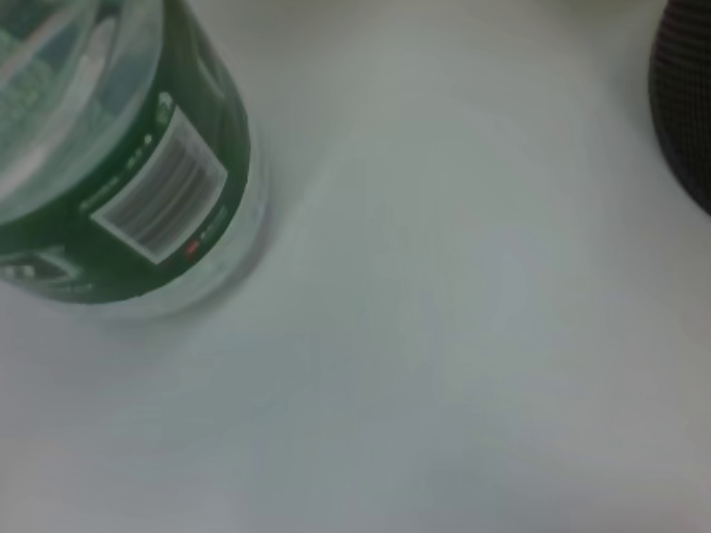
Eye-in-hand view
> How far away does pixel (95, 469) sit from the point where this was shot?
Close to 21.1 centimeters.
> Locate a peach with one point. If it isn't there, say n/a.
n/a
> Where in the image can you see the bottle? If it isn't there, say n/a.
(44, 125)
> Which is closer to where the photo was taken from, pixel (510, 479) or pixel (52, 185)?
Pixel (52, 185) sits closer.
